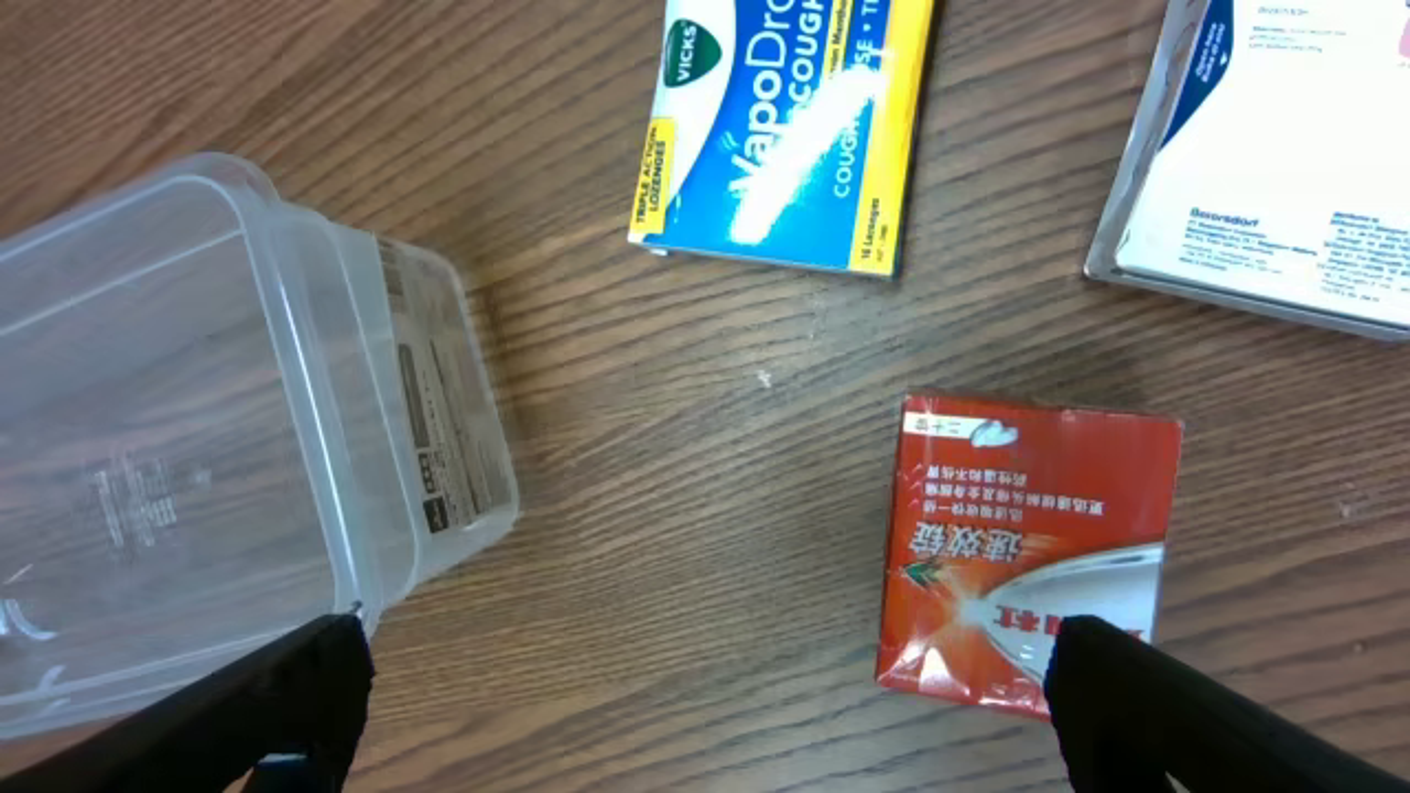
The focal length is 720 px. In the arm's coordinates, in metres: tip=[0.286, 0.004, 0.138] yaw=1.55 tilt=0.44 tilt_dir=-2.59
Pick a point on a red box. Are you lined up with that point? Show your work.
Red box: pixel (1025, 549)
Where the gripper would land: (810, 470)
Gap right in the picture: about 0.062 m
Gap up in the picture: about -0.014 m
Picture right, in the arm's axes = (cos(yaw), sin(yaw)) = (cos(1.55), sin(1.55)) = (0.021, 1.000)
Picture up, in the arm's axes = (-sin(yaw), cos(yaw)) = (-1.000, 0.021)
Move = gap right * picture right + gap up * picture up = 0.062 * (0.021, 1.000) + (-0.014) * (-1.000, 0.021) = (0.015, 0.062) m
Goal = tip + move = (0.286, 0.004) + (0.015, 0.062) = (0.301, 0.066) m
Distance to move = sqrt(0.015^2 + 0.062^2) = 0.064 m
Lined up (within 0.02 m)? 0.064 >= 0.02, so no
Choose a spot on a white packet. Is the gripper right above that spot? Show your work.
White packet: pixel (1276, 153)
Where the gripper would land: (810, 470)
Gap right in the picture: about 0.112 m
Gap up in the picture: about 0.088 m
Picture right, in the arm's axes = (cos(yaw), sin(yaw)) = (cos(1.55), sin(1.55)) = (0.021, 1.000)
Picture up, in the arm's axes = (-sin(yaw), cos(yaw)) = (-1.000, 0.021)
Move = gap right * picture right + gap up * picture up = 0.112 * (0.021, 1.000) + 0.088 * (-1.000, 0.021) = (-0.086, 0.114) m
Goal = tip + move = (0.286, 0.004) + (-0.086, 0.114) = (0.200, 0.118) m
Distance to move = sqrt((-0.086)^2 + 0.114^2) = 0.143 m
Lined up (within 0.02 m)? 0.143 >= 0.02, so no
